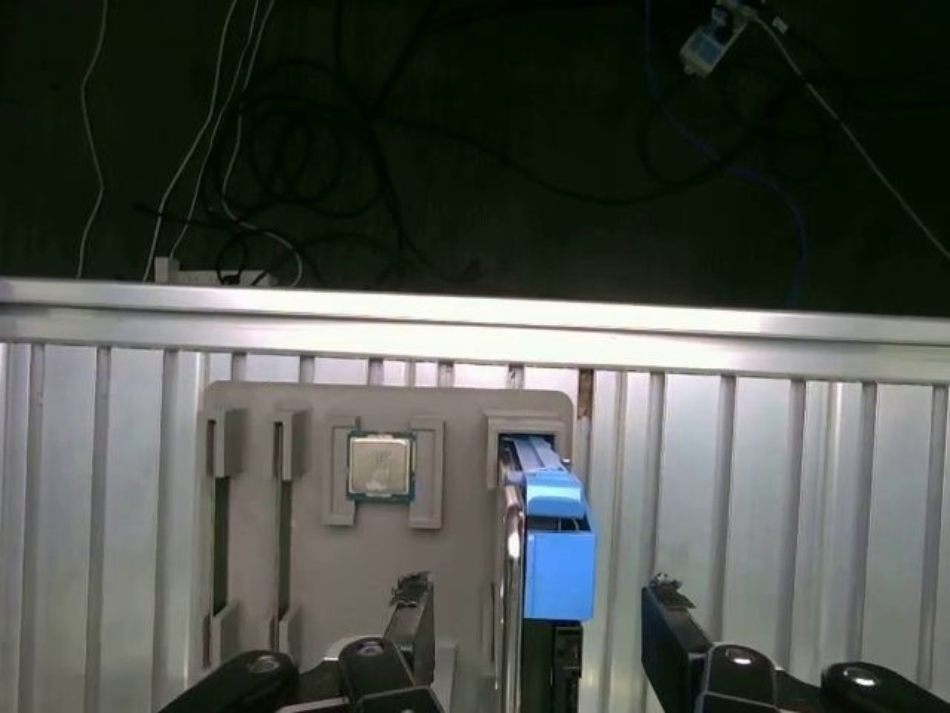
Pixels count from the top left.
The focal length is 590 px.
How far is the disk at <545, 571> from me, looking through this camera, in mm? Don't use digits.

one hundred seventy-four millimetres

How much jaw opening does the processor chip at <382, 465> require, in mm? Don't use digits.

thirty-five millimetres

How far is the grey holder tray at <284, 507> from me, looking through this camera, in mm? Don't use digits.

three hundred twenty-one millimetres

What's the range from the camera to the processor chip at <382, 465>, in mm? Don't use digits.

three hundred sixteen millimetres

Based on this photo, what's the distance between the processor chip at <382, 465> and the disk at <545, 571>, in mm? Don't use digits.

one hundred fifty-eight millimetres

